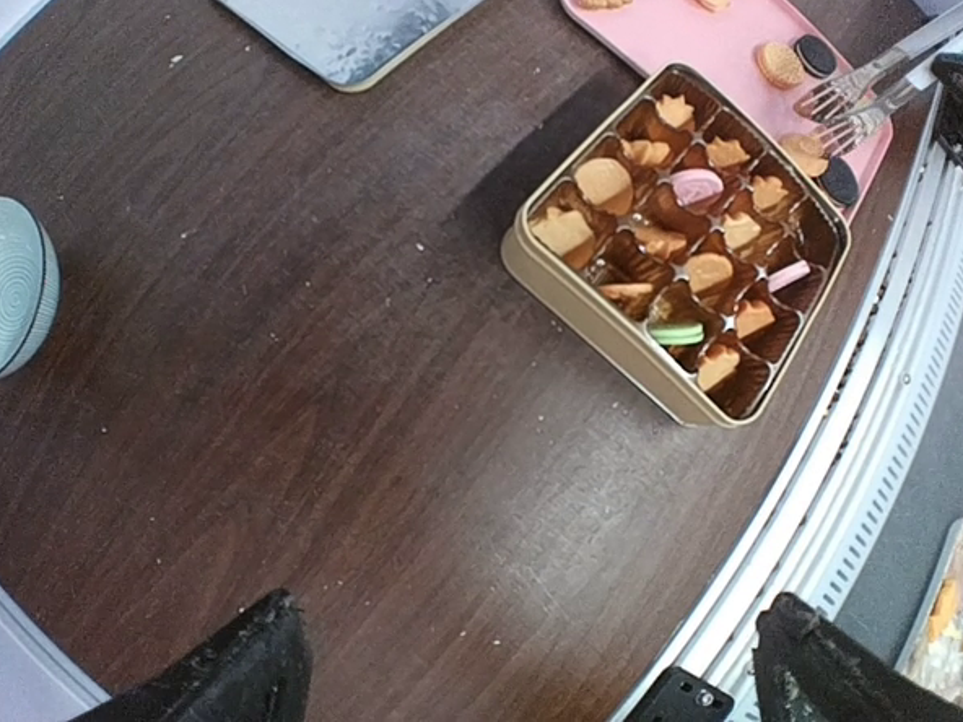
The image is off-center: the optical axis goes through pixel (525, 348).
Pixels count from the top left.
> Measured from the camera, what are the coordinates of the pink cookie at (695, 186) along x right, y down, z forward? Please use mm.
(107, -103, 328)
